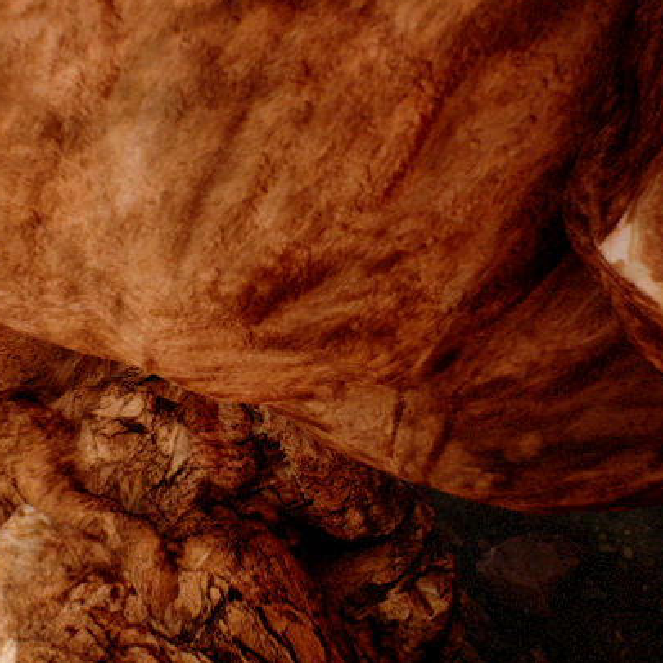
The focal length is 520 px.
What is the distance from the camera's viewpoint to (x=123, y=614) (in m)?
10.8

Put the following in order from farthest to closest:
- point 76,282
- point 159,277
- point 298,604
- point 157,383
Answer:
1. point 157,383
2. point 298,604
3. point 76,282
4. point 159,277

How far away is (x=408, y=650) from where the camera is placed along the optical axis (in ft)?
48.1

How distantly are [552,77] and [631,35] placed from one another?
624 millimetres

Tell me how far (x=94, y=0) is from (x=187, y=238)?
2.14 meters

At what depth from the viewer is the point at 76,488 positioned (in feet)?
40.0

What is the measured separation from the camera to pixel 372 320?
20.6 feet

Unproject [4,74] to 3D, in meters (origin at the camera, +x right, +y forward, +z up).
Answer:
(-2.98, 4.33, 2.34)

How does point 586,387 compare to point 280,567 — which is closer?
point 586,387

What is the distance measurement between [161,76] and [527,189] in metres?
3.63

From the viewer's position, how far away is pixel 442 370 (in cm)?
714

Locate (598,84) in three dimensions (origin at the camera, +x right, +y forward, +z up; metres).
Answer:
(2.23, 4.65, 2.11)

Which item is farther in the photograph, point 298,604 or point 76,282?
point 298,604

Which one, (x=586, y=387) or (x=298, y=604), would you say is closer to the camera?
(x=586, y=387)

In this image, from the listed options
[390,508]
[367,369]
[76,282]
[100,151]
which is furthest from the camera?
[390,508]

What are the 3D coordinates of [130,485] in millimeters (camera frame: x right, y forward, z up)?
(-5114, 12886, -3866)

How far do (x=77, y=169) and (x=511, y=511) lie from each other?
3059 cm

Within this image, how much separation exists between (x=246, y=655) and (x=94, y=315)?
27.3ft

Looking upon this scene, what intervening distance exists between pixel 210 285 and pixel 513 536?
27801 millimetres

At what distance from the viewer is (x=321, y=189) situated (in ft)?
15.6

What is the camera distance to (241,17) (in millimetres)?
4281

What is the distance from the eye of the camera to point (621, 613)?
2358 centimetres

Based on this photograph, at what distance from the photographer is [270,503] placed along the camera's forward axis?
564 inches
